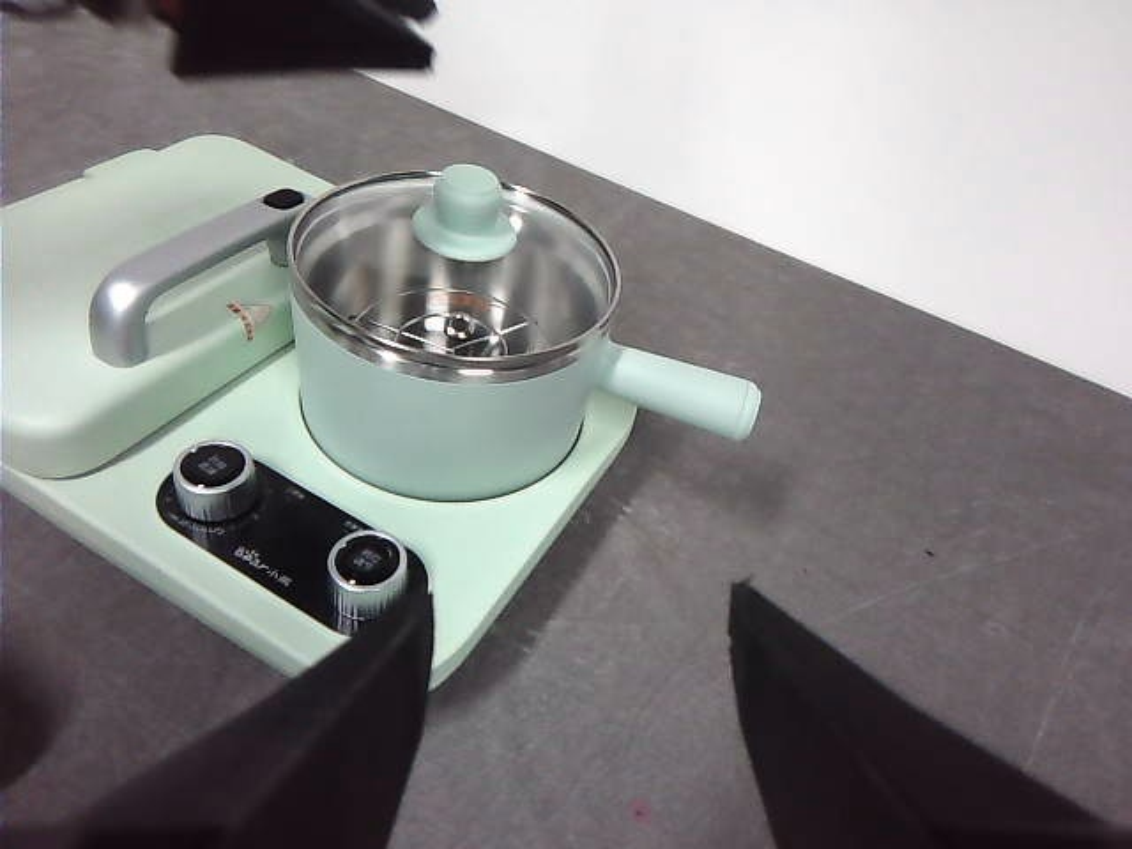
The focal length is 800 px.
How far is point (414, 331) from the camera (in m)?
0.379
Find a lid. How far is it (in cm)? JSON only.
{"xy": [481, 257], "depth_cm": 36.1}
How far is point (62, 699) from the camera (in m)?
0.345
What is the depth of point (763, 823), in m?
0.365
